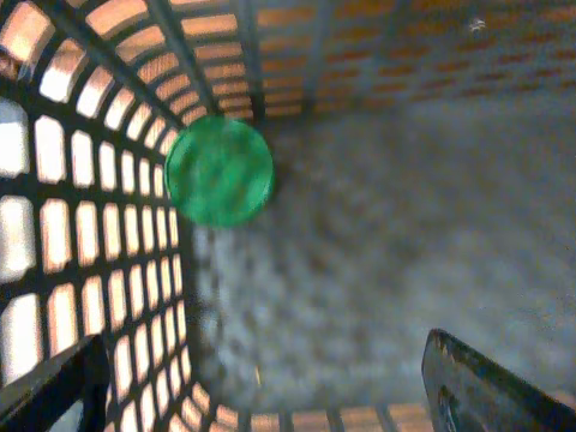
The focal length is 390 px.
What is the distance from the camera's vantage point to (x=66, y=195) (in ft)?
0.54

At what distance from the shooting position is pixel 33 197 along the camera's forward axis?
0.472 ft

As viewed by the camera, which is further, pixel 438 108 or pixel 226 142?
pixel 438 108

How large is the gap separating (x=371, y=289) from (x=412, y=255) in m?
0.04

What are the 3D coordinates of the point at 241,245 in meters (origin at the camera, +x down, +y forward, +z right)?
(0.024, 0.315, -0.038)

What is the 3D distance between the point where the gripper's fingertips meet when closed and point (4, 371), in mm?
94

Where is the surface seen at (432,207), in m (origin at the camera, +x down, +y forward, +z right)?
(-0.007, 0.318, 0.115)

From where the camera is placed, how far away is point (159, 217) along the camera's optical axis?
263 mm

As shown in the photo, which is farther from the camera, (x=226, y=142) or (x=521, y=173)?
(x=521, y=173)

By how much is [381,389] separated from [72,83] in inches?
11.67

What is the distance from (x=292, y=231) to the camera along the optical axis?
0.32 metres

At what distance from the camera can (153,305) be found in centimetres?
24.2

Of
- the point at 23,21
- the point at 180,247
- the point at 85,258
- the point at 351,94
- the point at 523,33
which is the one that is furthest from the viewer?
the point at 180,247

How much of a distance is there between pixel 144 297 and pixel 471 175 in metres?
0.26

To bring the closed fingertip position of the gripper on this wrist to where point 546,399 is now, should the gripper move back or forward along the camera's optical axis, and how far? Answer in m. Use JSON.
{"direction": "back", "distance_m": 0.028}

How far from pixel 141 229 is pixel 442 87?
0.23m

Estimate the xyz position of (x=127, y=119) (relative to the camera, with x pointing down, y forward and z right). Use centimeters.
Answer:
(-5.4, 21.3, -9.0)

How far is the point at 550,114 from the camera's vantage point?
0.32 m

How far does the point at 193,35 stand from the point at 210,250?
174 mm

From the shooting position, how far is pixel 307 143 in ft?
1.04

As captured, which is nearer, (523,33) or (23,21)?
(23,21)

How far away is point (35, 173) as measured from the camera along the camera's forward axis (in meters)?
0.15

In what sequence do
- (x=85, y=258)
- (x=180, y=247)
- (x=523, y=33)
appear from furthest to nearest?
(x=180, y=247), (x=523, y=33), (x=85, y=258)

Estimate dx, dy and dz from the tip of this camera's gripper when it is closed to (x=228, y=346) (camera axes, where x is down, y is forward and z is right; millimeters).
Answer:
(71, 217, -43)

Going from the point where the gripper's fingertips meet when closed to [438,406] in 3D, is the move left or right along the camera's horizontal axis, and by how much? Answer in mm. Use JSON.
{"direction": "right", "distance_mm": 40}

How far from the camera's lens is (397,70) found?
0.25 metres
